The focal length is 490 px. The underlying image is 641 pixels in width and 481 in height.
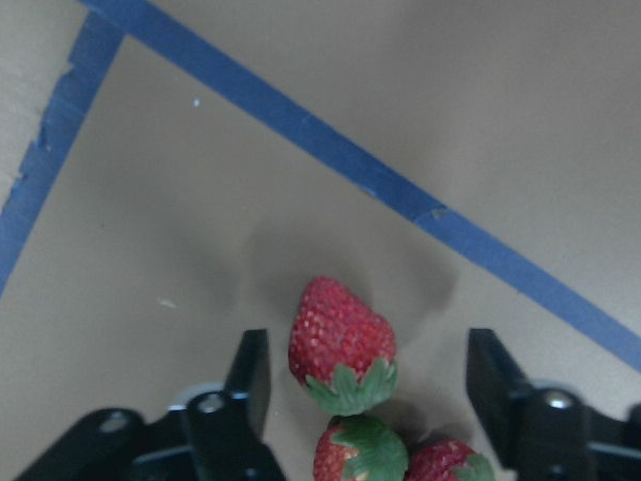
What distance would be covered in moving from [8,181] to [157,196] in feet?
0.140

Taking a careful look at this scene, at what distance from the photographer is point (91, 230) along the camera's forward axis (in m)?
0.149

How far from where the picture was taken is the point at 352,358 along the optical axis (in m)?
0.140

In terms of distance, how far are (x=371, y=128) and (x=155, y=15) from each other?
60mm

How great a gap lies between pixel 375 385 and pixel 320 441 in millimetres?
41

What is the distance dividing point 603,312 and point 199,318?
129 mm

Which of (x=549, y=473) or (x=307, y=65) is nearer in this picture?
(x=549, y=473)

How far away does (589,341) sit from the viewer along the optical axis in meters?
0.159

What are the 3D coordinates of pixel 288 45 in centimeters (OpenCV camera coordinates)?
(-0.8, -4.9, 12.3)

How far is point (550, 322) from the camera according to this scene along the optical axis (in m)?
0.157

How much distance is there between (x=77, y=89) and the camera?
0.130 metres

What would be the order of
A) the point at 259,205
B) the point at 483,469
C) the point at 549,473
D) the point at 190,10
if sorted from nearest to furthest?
the point at 549,473 → the point at 190,10 → the point at 259,205 → the point at 483,469

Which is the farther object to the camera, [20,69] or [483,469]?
[483,469]

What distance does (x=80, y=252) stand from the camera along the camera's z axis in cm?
15.3

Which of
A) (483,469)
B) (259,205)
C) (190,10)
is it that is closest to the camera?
(190,10)

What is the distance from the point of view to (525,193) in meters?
0.137

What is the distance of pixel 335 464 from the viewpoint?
16.1 centimetres

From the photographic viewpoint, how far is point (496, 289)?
0.499 feet

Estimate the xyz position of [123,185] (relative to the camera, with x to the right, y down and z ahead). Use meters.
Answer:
(-0.056, -0.016, 0.142)

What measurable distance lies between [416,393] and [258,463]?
0.102 meters

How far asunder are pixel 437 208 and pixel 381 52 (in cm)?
4.6

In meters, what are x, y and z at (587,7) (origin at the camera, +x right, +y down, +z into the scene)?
(0.064, -0.056, 0.116)
